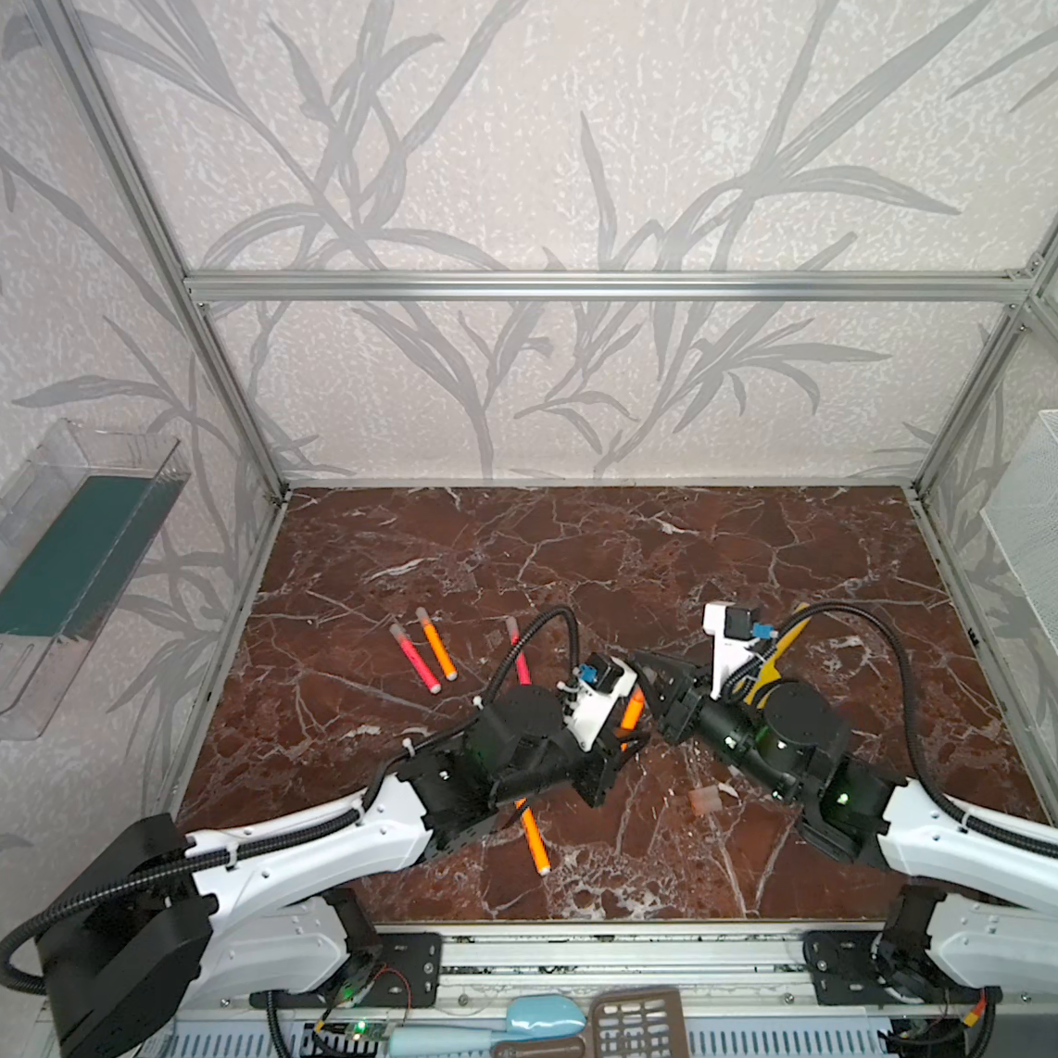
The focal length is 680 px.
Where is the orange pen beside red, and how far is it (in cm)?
(423, 615), 105.1 cm
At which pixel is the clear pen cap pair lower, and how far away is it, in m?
(705, 800), 0.868 m
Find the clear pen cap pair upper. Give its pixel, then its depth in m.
(702, 803), 0.869 m
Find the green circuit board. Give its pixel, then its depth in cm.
(322, 1039), 73.3 cm
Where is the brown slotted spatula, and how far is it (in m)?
(636, 1042), 0.715 m
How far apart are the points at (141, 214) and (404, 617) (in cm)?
63.4
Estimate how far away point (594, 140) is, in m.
0.842
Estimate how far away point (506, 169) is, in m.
0.870
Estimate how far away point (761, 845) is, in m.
0.838
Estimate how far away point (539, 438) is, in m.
1.207
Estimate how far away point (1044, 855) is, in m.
0.482
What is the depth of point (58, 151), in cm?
75.8
